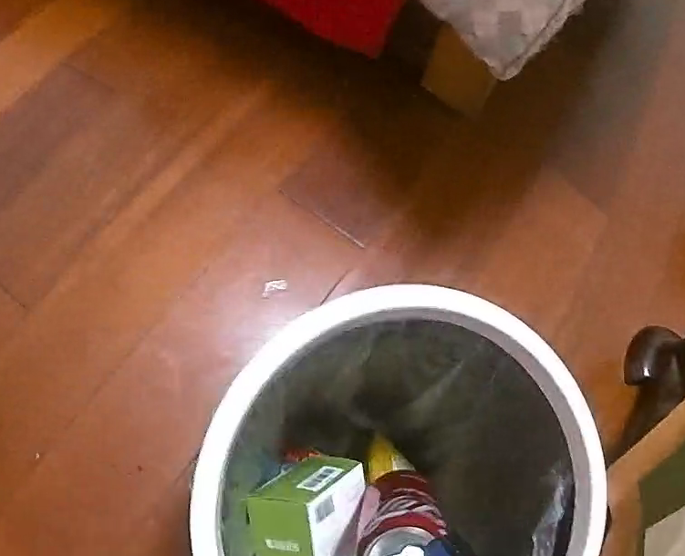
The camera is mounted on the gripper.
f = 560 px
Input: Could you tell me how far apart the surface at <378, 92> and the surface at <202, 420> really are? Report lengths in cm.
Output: Around 49.5 cm
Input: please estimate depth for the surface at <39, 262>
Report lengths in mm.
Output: Around 566 mm
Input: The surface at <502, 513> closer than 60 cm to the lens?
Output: Yes
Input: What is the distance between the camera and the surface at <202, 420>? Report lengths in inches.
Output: Around 21.2 in
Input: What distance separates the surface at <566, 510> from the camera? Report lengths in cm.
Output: Around 31.6 cm
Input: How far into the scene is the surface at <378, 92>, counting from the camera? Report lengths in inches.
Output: Around 29.5 in
